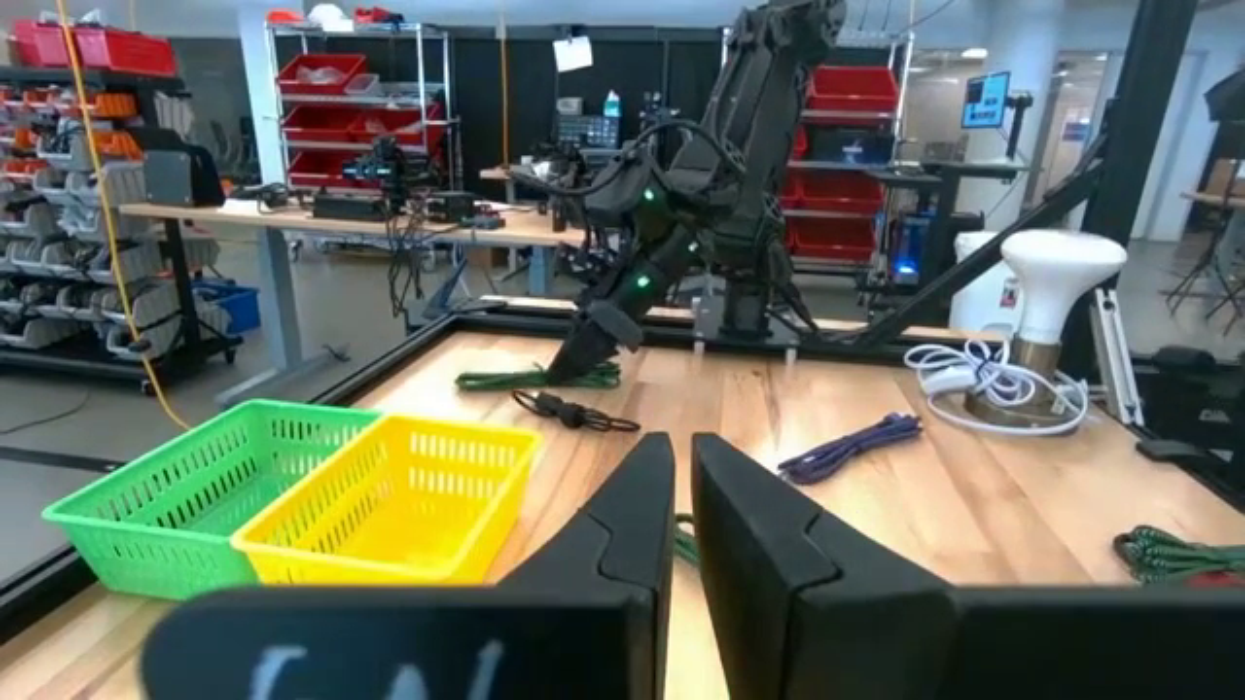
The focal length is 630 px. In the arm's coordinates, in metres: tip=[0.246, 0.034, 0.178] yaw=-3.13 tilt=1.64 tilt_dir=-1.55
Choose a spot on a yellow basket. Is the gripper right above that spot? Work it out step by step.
Yellow basket: pixel (399, 516)
Going straight down, the gripper lands: below the image
Gap right in the image ≈ -0.161 m
Gap up in the image ≈ 0.284 m
Image right, in the arm's axes = (cos(yaw), sin(yaw)) = (cos(-3.13), sin(-3.13)) = (-1.000, -0.012)
Image up, in the arm's axes = (-sin(yaw), cos(yaw)) = (0.012, -1.000)
Move = gap right × image right + gap up × image up = -0.161 × (-1.000, -0.012) + 0.284 × (0.012, -1.000) = (0.164, -0.282) m
Goal = tip + move = (0.246, 0.034) + (0.164, -0.282) = (0.410, -0.248) m
Length of the move = √(0.164² + (-0.282)²) = 0.326 m
Lined up (within 0.02 m)? 0.326 ≥ 0.02, so no
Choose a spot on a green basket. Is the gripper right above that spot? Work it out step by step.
Green basket: pixel (162, 557)
Going straight down, the gripper lands: below the image
Gap right in the image ≈ -0.248 m
Gap up in the image ≈ 0.183 m
Image right, in the arm's axes = (cos(yaw), sin(yaw)) = (cos(-3.13), sin(-3.13)) = (-1.000, -0.012)
Image up, in the arm's axes = (-sin(yaw), cos(yaw)) = (0.012, -1.000)
Move = gap right × image right + gap up × image up = -0.248 × (-1.000, -0.012) + 0.183 × (0.012, -1.000) = (0.250, -0.180) m
Goal = tip + move = (0.246, 0.034) + (0.250, -0.180) = (0.496, -0.146) m
Length of the move = √(0.250² + (-0.180)²) = 0.308 m
Lined up (within 0.02 m)? 0.308 ≥ 0.02, so no
